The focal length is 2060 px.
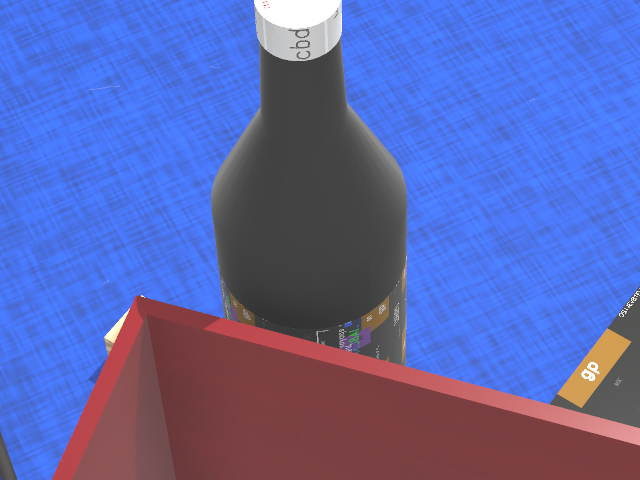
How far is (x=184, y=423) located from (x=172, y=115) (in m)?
0.256

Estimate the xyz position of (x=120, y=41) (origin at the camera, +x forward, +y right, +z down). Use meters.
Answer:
(1.095, -0.106, -0.105)

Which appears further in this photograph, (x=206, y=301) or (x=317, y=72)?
(x=206, y=301)

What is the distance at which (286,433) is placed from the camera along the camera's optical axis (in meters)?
0.829

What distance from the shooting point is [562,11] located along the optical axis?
1.098 meters

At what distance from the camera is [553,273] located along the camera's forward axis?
1000mm

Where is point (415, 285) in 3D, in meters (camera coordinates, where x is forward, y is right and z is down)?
(0.998, 0.046, 0.022)

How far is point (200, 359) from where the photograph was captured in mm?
804

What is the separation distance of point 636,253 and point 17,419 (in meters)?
0.308

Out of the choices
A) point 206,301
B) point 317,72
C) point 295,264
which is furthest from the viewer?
point 206,301

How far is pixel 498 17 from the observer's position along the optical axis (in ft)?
3.598

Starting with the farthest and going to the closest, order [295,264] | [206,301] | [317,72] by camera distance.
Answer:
[206,301] > [295,264] > [317,72]

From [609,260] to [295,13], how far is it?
0.348 metres

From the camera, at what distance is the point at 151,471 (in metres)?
0.853

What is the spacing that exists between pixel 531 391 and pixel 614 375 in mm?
41

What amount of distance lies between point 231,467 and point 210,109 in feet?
0.842

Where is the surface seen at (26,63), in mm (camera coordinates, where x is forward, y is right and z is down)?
(1088, -155, -93)

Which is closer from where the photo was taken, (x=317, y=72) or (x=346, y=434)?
(x=317, y=72)

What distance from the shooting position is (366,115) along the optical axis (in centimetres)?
106.1

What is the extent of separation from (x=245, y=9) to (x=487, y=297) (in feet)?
0.733

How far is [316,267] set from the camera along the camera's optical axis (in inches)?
30.53

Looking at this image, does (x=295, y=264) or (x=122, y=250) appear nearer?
(x=295, y=264)

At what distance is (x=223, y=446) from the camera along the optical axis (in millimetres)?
856
